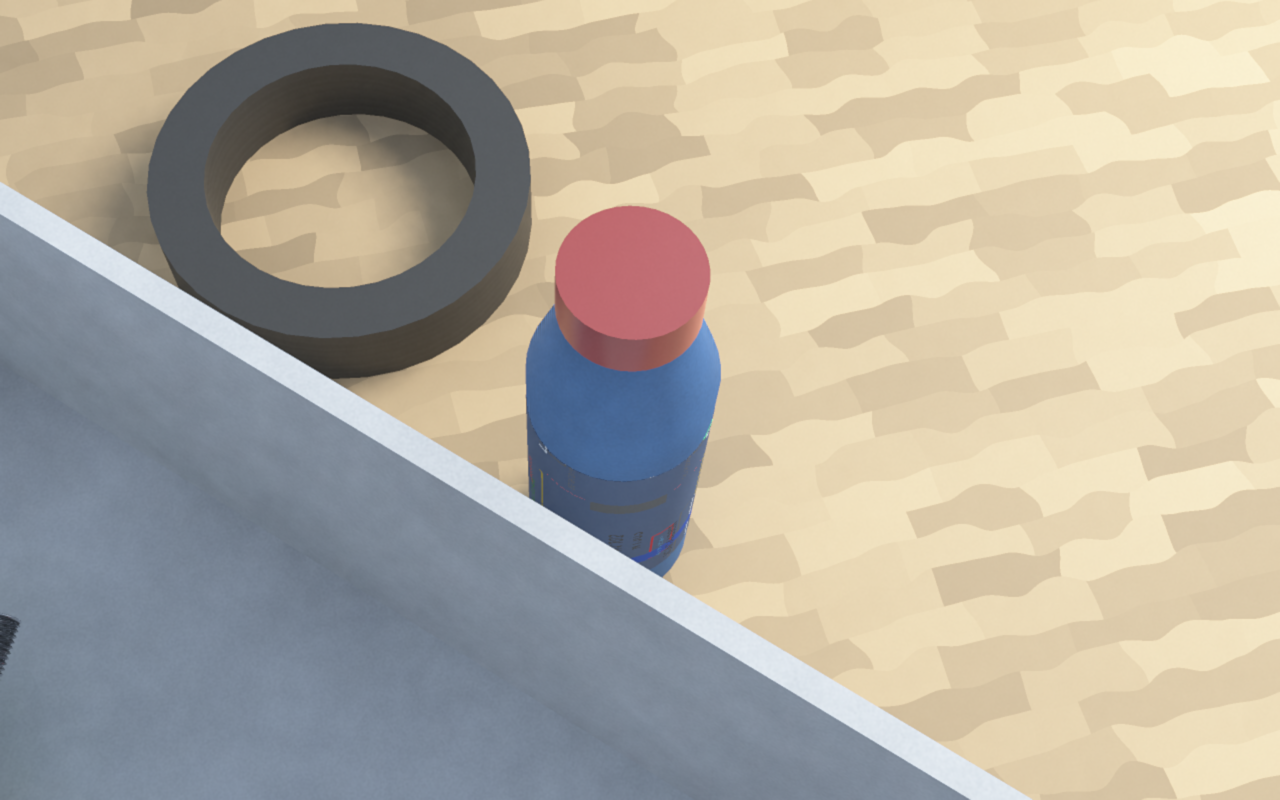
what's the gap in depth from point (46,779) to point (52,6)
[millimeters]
108 mm.

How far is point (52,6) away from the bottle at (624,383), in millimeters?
280 mm.

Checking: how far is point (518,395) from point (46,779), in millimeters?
156 mm.

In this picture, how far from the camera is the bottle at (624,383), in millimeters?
297 mm.

